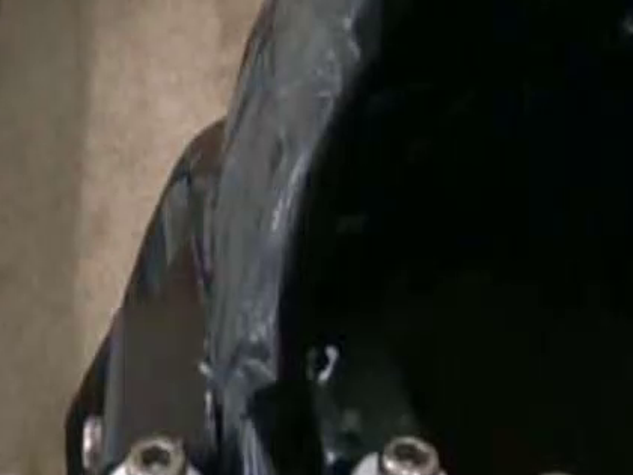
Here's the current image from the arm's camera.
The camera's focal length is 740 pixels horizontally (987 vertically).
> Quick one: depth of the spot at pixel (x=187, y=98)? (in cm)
77.0
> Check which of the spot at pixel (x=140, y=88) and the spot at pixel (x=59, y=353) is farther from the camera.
spot at pixel (x=140, y=88)
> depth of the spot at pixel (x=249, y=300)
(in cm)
10.3
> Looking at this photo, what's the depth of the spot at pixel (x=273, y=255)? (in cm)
10.4
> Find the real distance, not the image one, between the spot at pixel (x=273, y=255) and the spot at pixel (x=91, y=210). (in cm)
66.5
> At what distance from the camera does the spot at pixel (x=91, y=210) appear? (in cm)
73.0
